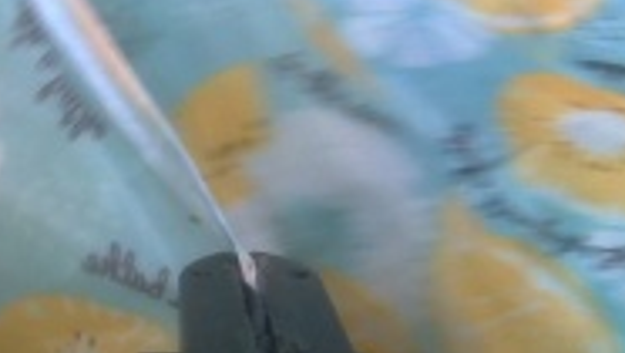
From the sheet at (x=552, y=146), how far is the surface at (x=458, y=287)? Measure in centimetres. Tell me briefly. The Euclidean distance from the sheet at (x=552, y=146) to the surface at (x=458, y=287) measures 4.3 centimetres.
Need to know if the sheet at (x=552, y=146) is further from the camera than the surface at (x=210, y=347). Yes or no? Yes
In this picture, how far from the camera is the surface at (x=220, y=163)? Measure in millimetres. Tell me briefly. In this image, the depth of the surface at (x=220, y=163) is roughly 174 millimetres.
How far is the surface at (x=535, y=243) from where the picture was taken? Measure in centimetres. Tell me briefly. The depth of the surface at (x=535, y=243) is 16.2 centimetres.
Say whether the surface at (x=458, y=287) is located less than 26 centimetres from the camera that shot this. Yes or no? Yes
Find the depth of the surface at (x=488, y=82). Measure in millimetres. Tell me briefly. From the viewpoint of this photo, the surface at (x=488, y=82) is 189 millimetres away.
